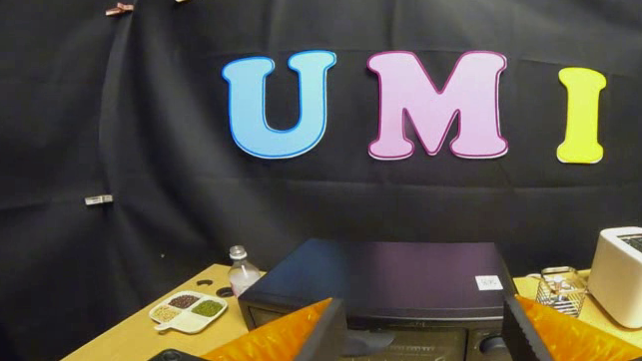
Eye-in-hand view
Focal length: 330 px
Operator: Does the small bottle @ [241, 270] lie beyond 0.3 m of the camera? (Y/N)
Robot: Y
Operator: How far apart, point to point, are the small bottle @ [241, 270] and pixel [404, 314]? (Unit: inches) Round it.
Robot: Estimated: 12 in.
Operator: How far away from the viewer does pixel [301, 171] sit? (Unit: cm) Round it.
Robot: Around 86 cm.
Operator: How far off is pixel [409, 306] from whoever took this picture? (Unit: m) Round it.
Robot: Somewhere near 0.31 m.
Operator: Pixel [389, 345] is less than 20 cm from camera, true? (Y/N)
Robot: N
